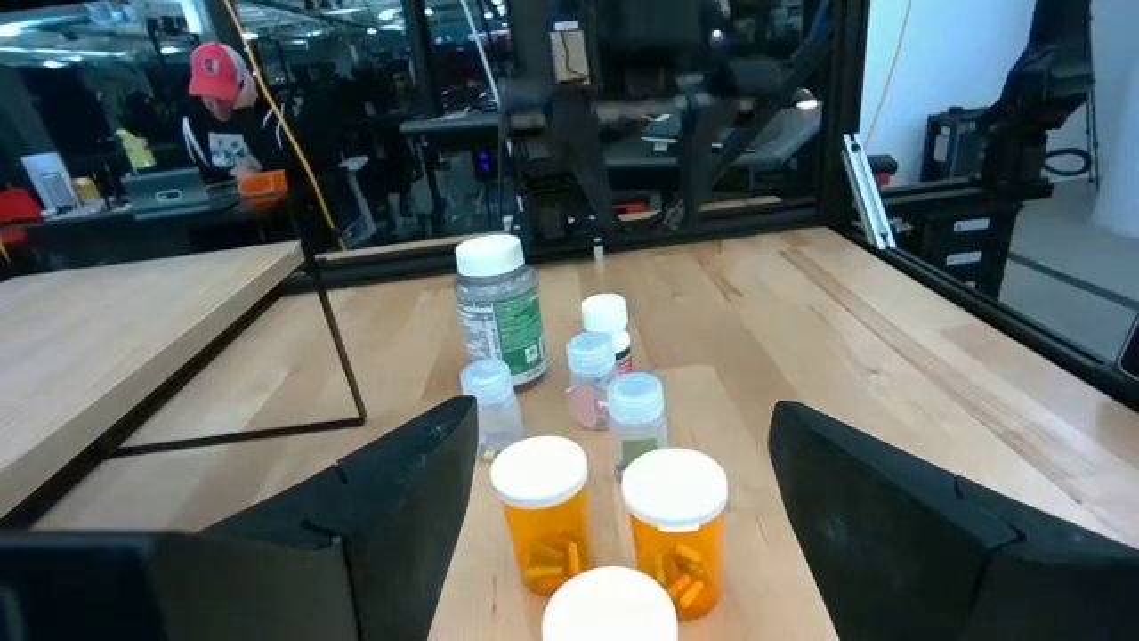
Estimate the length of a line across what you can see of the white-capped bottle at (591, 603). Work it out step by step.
Actual size ~ 4.1 cm
Edges: (549, 603), (671, 603)
Size in the image = 671 - 549 = 122 px
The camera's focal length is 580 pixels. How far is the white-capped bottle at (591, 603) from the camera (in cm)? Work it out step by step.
Distance from the camera = focal length * actual size / size in the image = 580 * 4.1 / 122 = 19.5 cm
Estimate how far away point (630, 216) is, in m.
0.748
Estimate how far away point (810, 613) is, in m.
0.249
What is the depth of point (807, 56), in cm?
64.3
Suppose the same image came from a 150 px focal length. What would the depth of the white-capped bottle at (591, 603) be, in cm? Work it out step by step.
Distance from the camera = focal length * actual size / size in the image = 150 * 4.1 / 122 = 5.0 cm
